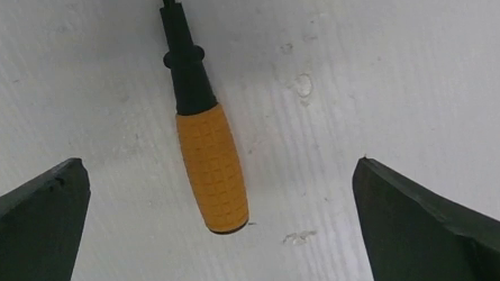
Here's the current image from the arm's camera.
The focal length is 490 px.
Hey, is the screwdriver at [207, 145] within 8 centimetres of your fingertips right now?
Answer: yes
